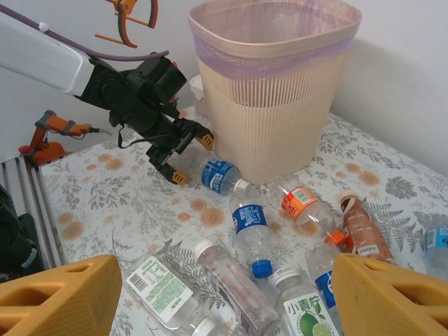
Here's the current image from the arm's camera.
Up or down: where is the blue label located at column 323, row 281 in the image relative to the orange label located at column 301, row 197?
down
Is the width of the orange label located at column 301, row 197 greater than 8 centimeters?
no
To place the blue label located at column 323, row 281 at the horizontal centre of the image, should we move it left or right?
left
